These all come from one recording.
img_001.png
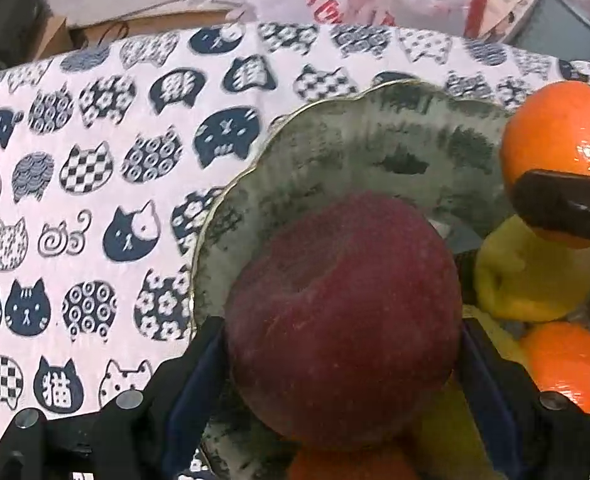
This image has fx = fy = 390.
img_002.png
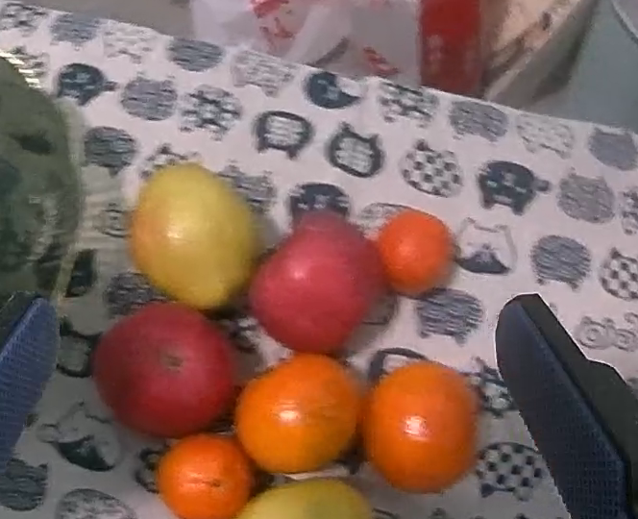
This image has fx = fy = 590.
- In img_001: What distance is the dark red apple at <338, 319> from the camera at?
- 8.1 cm
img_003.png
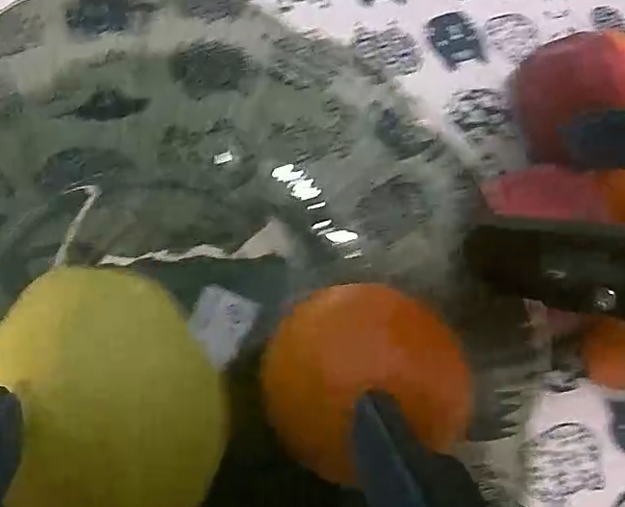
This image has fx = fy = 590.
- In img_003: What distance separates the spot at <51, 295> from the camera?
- 13.2 cm
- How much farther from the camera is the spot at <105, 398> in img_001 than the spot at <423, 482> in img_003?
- 8.7 cm
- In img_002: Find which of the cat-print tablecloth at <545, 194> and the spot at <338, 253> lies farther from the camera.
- The cat-print tablecloth at <545, 194>
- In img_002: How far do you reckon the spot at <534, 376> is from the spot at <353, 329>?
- 20.1 cm
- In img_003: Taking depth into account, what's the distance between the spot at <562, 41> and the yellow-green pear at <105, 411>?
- 28.0 cm
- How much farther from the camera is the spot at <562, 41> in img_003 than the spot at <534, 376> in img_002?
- 17.5 cm
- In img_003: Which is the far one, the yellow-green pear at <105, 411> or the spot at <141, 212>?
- The spot at <141, 212>
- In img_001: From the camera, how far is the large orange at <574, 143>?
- 9.4 cm
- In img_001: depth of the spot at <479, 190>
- 22.4 cm
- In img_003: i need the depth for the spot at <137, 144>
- 23.6 cm
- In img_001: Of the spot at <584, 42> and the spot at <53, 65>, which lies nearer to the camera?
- The spot at <53, 65>
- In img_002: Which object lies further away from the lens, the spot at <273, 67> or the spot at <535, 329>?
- The spot at <273, 67>
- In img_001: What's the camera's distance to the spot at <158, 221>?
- 20.3 cm
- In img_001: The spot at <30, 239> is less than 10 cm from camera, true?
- No
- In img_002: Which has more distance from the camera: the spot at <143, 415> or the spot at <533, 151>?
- The spot at <533, 151>
